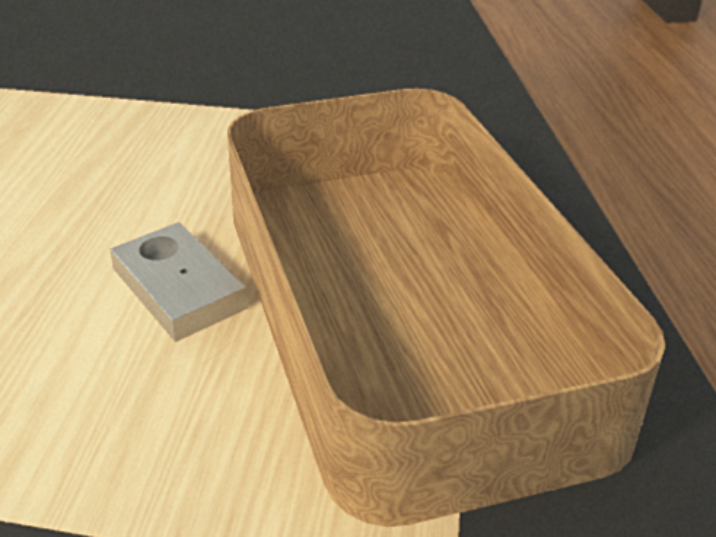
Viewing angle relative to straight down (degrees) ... 51
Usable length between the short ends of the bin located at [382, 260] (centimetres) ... 24.6
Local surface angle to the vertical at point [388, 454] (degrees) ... 0
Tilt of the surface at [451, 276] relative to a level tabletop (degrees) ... 0
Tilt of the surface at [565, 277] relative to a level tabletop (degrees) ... 90
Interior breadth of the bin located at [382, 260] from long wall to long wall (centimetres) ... 13.9
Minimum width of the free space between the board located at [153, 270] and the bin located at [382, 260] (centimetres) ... 0.8
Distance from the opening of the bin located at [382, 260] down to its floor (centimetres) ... 5.7
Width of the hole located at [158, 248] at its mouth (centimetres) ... 2.2
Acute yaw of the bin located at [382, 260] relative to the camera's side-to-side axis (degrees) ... 72
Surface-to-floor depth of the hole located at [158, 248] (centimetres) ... 1.0
